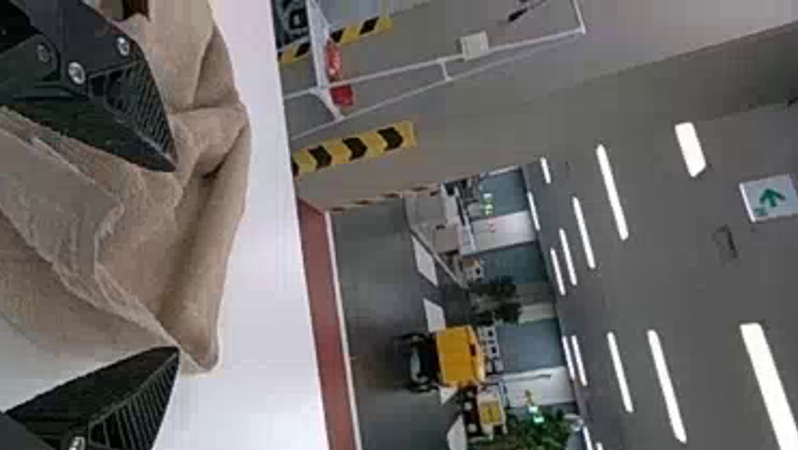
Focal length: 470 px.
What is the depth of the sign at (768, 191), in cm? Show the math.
True size ≈ 22.3 cm
Edges: (766, 177), (774, 217)
Apparent size = sqrt((774 - 766)^2 + (217 - 177)^2) = 41 px
Depth = focal length * true size / apparent size = 470 * 22.3 / 41 = 255.6 cm
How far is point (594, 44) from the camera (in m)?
2.02
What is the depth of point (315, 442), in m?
0.52
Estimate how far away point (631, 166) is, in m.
5.14
